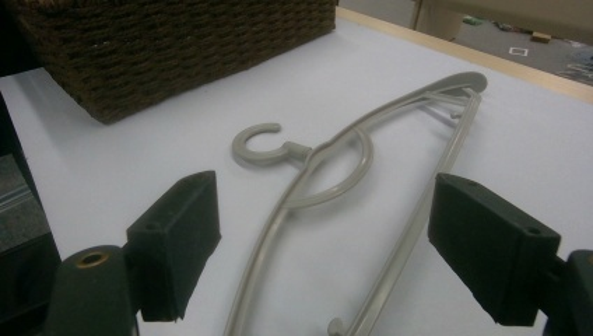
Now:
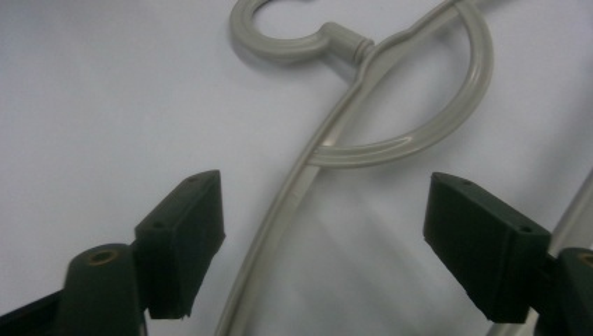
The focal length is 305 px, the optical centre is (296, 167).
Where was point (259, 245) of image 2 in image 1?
[256, 253]
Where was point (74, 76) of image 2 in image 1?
[139, 179]
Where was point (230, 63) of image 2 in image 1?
[232, 166]
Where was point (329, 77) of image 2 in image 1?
[290, 169]
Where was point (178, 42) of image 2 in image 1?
[201, 158]
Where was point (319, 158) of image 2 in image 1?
[287, 204]
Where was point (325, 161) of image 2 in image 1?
[291, 205]
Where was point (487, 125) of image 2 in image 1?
[379, 183]
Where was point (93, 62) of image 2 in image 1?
[150, 172]
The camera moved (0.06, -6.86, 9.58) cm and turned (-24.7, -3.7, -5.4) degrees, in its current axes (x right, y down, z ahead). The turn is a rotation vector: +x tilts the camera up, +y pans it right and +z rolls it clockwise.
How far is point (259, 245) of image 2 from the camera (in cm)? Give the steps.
Same point in image 1: (256, 253)
Lens distortion: small
Corrected for the turn = (256, 253) rotated by (24.7, 3.7, 5.4) degrees = (275, 116)
Parallax in y = 116 − 245 = -129 px
Pixels from centre = 116 − 167 = -51 px
Depth = (focal length × move down − pixels from centre × move ahead) / parallax = (305 × (-6.86) − (-51) × 9.58) / (-129) = (-2092.3 − (-488.58)) / (-129) = -1603.72 / (-129) = 12.4 cm
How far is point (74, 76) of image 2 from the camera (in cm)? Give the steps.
Same point in image 1: (139, 179)
Lens distortion: small
Corrected for the turn = (139, 179) rotated by (24.7, 3.7, 5.4) degrees = (157, 27)
Parallax in x = 157 − 74 = 83 px
Pixels from centre = 157 − 296 = -139 px
Depth = (focal length × move right − pixels from centre × move ahead) / parallax = (305 × 0.06 − (-139) × 9.58) / 83 = (18.3 − (-1331.62)) / 83 = 1349.92 / 83 = 16.3 cm
